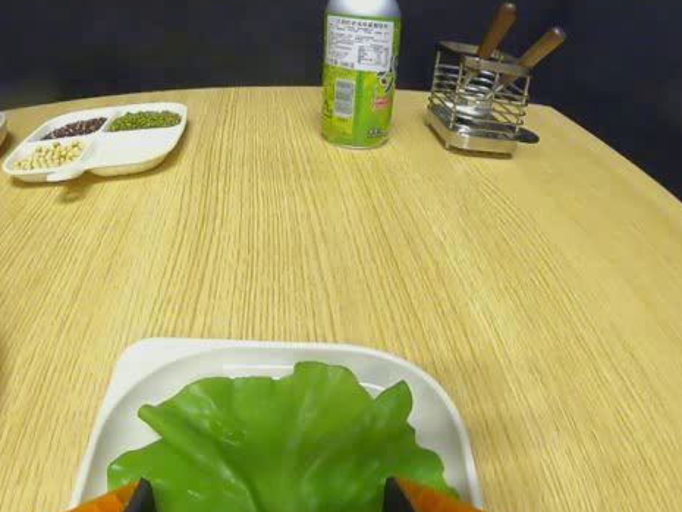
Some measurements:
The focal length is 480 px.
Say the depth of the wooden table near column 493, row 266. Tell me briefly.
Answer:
Measured from the camera, the wooden table near column 493, row 266 is 28.9 centimeters away.
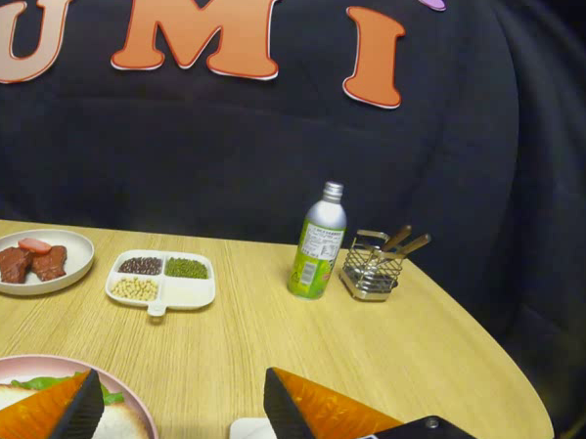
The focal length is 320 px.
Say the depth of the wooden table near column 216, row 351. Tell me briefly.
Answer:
Measured from the camera, the wooden table near column 216, row 351 is 34.8 centimeters away.
